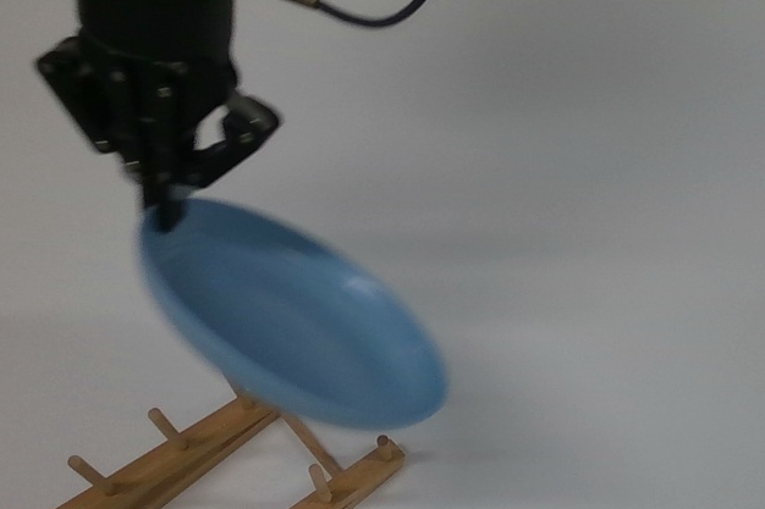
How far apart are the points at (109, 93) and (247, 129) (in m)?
0.07
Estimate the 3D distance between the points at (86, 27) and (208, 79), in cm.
6.0
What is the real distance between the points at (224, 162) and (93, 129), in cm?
7.7
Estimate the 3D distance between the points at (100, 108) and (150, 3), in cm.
12.2
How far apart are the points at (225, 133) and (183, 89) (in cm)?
2.9
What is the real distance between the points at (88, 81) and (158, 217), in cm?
8.2
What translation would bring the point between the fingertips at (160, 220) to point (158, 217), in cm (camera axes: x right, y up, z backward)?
0.4, 0.0, 1.6
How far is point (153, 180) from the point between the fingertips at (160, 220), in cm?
3.0
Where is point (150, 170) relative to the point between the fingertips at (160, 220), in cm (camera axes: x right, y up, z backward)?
0.3, 2.6, 2.6
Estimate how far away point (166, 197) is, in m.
0.61
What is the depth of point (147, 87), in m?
0.56
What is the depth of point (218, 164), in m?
0.57
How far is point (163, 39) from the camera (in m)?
0.51
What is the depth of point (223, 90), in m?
0.55
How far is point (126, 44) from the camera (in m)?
0.51
